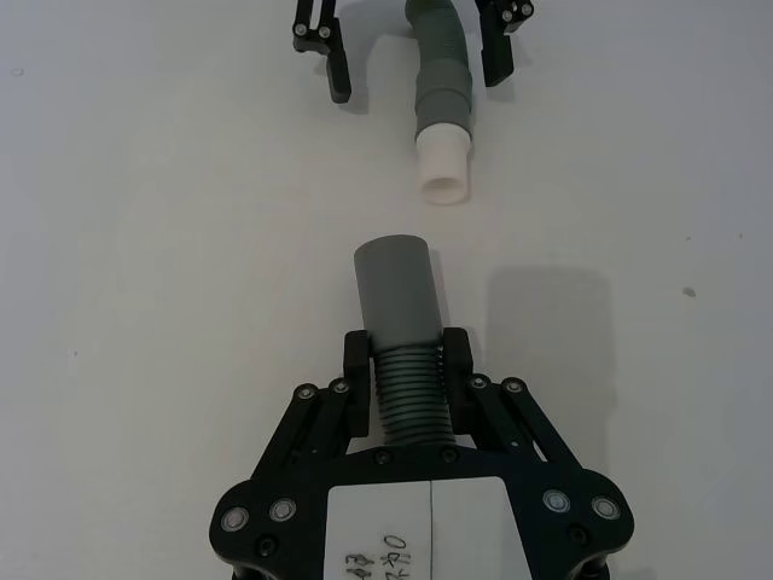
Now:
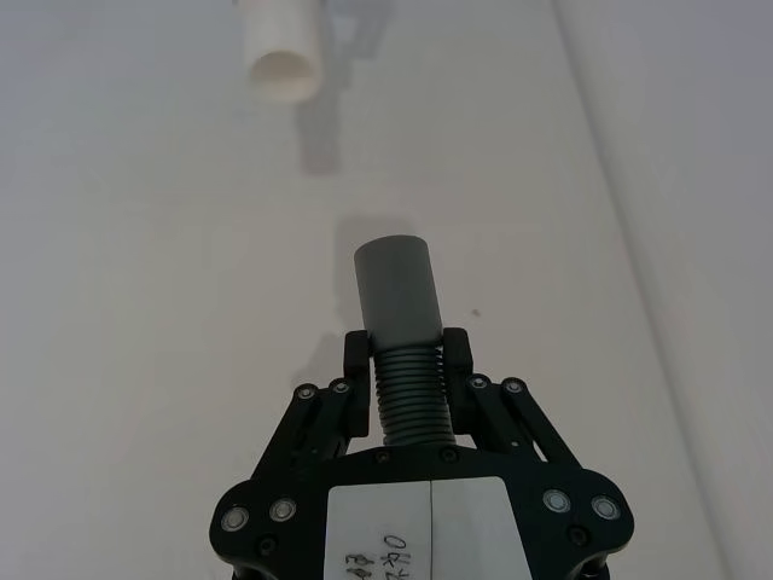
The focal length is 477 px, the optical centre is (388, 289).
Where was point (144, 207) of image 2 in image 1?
[251, 200]
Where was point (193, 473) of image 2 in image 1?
hidden
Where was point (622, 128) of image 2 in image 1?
out of view
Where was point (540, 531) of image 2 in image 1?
on the gripper
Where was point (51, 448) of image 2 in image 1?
[158, 465]
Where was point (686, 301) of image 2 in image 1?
out of view
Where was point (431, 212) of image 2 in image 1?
[585, 159]
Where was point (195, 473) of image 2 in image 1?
hidden
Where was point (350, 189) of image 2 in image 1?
[477, 149]
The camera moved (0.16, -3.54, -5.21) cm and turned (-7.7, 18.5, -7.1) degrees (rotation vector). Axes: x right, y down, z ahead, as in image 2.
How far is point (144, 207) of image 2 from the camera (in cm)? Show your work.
Same point in image 1: (251, 200)
Lens distortion: small
Corrected for the turn = (251, 200) rotated by (7.7, -18.5, 7.1) degrees = (70, 79)
Shift in y = 79 − 207 = -128 px
Pixels from centre = 79 − 289 = -210 px
Depth = (focal length × move down − pixels from centre × move ahead) ÷ shift = (477 × (-3.54) − (-210) × (-5.21)) ÷ (-128) = (-1688.58 − 1094.1) ÷ (-128) = -2782.68 ÷ (-128) = 21.7 cm
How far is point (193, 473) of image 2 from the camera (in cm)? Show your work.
Same point in image 1: hidden, so can't triangulate
Estimated depth ≈ 19.5 cm
